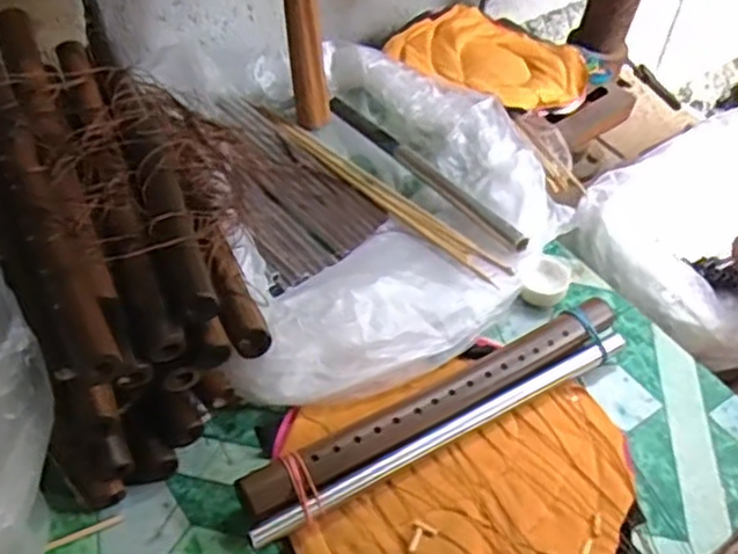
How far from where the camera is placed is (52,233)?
1.168 feet

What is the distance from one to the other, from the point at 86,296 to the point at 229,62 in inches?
13.07

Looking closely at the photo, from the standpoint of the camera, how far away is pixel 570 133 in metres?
0.663

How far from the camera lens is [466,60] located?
27.20 inches

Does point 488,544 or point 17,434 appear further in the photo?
point 488,544

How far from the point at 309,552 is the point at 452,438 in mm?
92

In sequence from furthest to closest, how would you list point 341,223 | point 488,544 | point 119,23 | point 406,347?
point 119,23, point 341,223, point 406,347, point 488,544

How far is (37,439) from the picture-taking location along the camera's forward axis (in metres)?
0.328

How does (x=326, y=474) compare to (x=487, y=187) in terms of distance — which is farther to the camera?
(x=487, y=187)

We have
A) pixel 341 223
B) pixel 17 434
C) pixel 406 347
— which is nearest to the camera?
pixel 17 434

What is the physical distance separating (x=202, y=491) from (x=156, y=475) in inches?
0.91

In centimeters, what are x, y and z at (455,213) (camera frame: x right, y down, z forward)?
(5.7, -4.1, 51.9)

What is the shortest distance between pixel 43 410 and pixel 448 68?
1.517 feet

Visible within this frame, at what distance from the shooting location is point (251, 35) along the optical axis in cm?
65.7

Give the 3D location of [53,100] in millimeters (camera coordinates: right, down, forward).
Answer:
(-172, -97, 434)

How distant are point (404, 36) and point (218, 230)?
36.7cm

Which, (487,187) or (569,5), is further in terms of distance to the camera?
(569,5)

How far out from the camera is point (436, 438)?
0.403 metres

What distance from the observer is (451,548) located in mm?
368

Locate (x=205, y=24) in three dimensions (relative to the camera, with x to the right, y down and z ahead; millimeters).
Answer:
(-130, -201, 633)

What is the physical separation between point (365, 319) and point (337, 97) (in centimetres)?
25.4

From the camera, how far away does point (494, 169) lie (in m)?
0.530

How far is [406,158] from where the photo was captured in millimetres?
551
